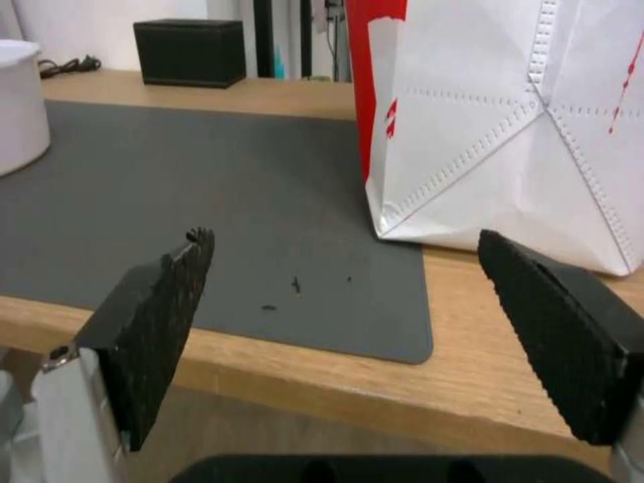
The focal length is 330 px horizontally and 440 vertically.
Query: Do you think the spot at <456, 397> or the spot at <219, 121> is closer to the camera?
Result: the spot at <456, 397>
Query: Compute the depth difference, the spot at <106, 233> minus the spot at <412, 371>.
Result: 9.7 cm
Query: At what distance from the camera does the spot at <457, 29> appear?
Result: 21.6 cm
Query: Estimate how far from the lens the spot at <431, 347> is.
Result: 20.7 cm
